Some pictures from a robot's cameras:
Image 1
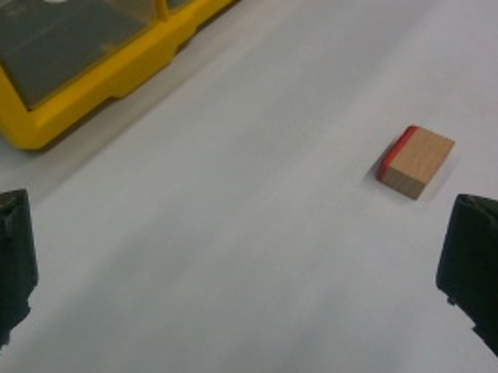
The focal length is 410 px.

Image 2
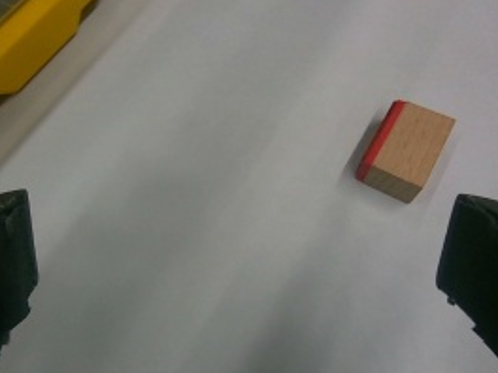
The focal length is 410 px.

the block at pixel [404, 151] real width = 2.4 centimetres
